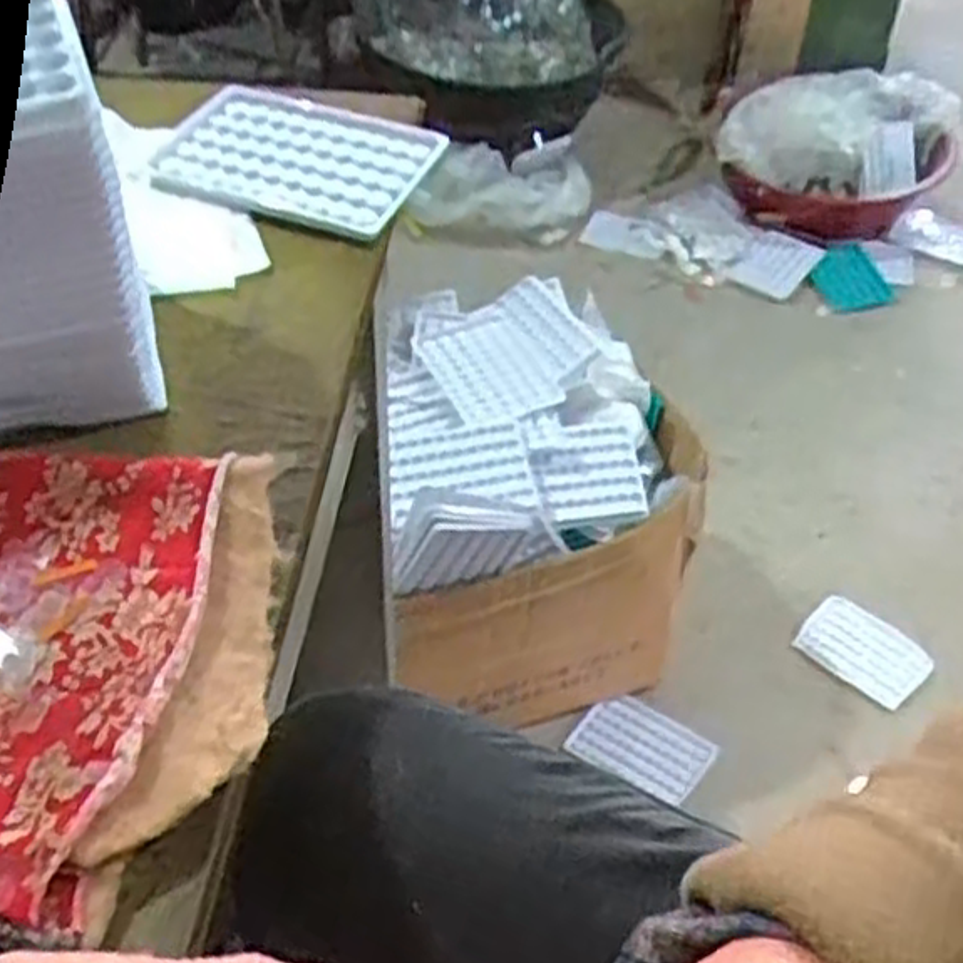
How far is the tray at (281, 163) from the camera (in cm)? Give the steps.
Edge pixels: (173, 131), (414, 190)
Actual size ~ 12.2 cm
Size in pixels = sqrt((414 - 173)**2 + (190 - 131)**2) = 248 px
Focal length ~ 1140 px
Distance = focal length * actual size / size in pixels = 1140 * 12.2 / 248 = 56.1 cm
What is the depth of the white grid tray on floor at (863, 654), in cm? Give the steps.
Edge pixels: (808, 615), (920, 688)
Actual size ~ 14.6 cm
Size in pixels = sqrt((920 - 808)**2 + (688 - 615)**2) = 134 px
Distance = focal length * actual size / size in pixels = 1140 * 14.6 / 134 = 124.2 cm
